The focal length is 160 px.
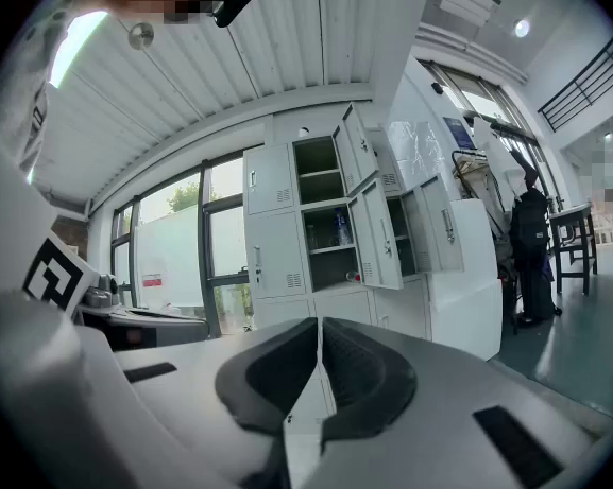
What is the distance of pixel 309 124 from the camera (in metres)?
1.40

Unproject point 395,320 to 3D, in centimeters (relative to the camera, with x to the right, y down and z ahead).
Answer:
(44.0, 39.0, 69.3)

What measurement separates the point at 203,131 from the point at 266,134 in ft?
2.66

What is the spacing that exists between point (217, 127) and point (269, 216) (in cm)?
158.9

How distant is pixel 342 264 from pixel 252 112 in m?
1.81

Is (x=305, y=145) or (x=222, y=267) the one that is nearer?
(x=305, y=145)

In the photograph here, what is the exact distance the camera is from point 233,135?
1553 mm

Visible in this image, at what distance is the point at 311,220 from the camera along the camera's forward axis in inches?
40.36

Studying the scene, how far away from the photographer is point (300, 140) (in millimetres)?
874

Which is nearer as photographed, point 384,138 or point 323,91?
point 384,138

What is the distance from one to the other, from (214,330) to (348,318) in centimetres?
166.1

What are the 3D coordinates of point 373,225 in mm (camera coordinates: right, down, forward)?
(277, -79, 626)

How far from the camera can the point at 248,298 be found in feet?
5.44

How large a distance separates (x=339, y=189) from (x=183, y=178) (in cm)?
226.3

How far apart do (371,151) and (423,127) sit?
2.631ft

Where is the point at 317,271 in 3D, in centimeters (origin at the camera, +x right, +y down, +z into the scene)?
(7.6, 19.4, 115.6)

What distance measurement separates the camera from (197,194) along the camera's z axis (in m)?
1.85

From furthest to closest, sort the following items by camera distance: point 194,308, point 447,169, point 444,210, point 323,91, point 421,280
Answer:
1. point 194,308
2. point 323,91
3. point 447,169
4. point 421,280
5. point 444,210

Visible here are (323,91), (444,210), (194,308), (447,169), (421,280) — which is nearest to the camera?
(444,210)

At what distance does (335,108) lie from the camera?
4.546ft

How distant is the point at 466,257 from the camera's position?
614 mm

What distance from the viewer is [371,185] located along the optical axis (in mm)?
583
